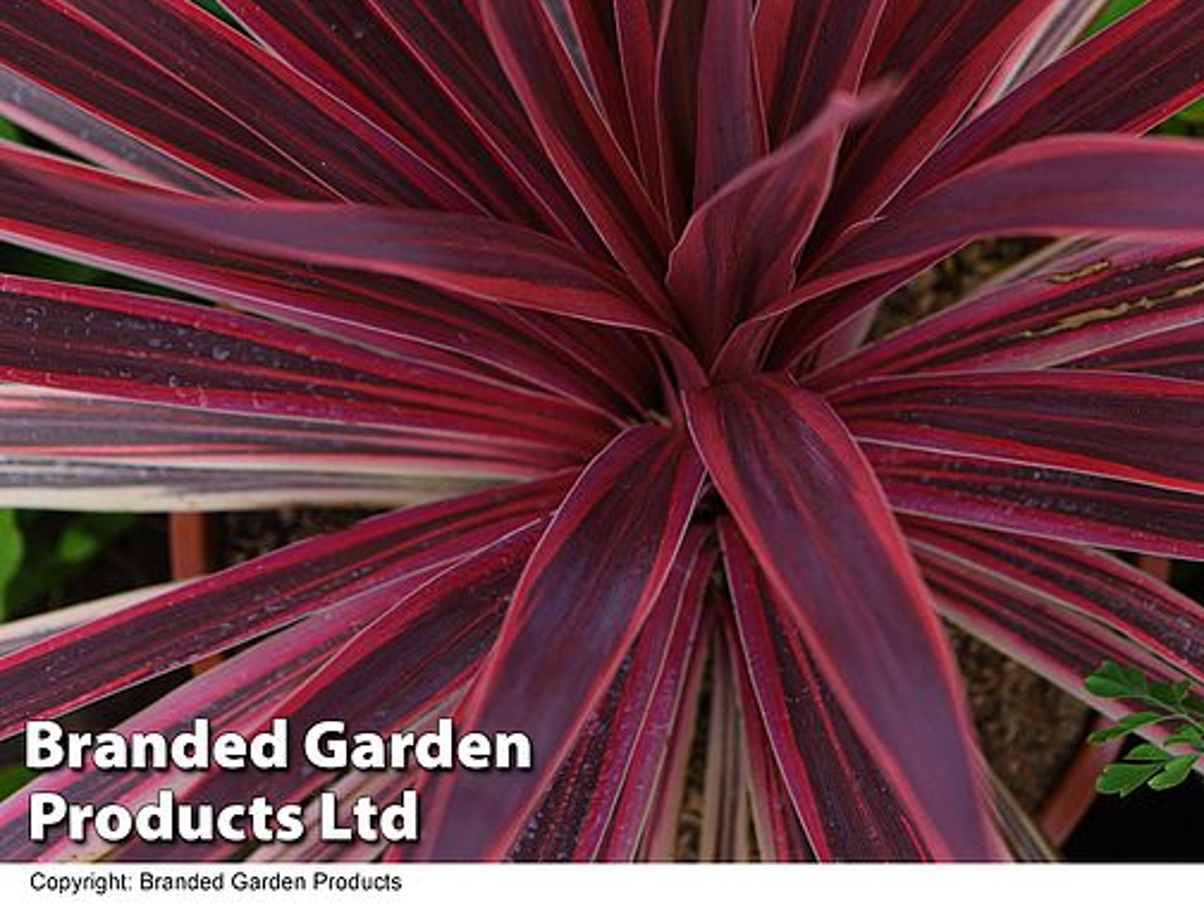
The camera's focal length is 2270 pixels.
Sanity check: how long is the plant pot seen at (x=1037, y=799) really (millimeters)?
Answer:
263
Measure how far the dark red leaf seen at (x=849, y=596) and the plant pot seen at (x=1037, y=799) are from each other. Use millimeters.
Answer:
267
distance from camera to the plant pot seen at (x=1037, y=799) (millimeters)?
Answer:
633
